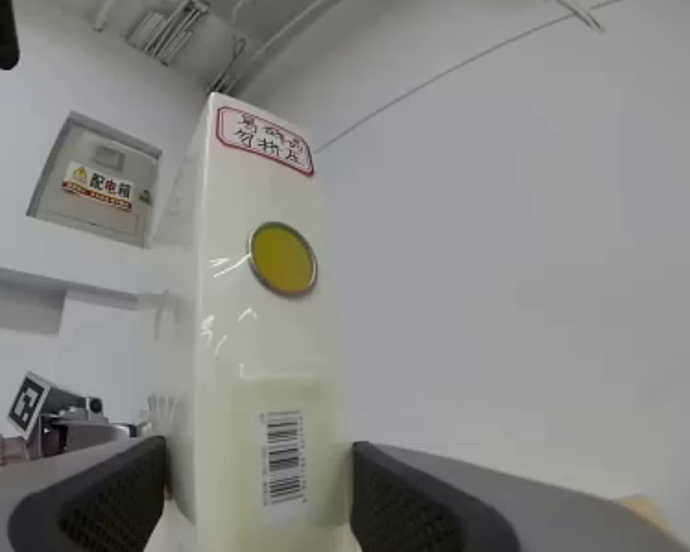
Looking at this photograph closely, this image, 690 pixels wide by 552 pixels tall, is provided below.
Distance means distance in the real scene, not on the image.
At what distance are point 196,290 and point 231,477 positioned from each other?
0.209ft

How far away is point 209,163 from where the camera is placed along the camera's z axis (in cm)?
9.5

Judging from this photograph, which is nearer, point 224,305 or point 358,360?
point 224,305

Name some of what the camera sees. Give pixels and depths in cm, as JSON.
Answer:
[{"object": "barcode label", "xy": [285, 460], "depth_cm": 8.3}]

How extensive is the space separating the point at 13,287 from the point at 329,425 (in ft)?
3.40

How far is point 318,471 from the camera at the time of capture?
89 mm

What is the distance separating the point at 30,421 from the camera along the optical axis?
5.21 inches

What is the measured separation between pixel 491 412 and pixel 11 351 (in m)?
1.36

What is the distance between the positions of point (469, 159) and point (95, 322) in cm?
126.6

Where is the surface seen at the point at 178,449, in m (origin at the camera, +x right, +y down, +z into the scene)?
(-0.056, 0.063, 0.076)

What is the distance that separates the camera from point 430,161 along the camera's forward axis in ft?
2.99

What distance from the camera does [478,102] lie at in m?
0.87

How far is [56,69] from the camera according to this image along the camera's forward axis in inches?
23.68

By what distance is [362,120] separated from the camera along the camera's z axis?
106.9 centimetres

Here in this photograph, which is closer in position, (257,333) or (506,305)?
(257,333)

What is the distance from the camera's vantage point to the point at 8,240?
16.13 inches

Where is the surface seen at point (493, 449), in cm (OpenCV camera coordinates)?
(40.8, 42.6, 65.2)

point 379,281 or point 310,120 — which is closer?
point 379,281
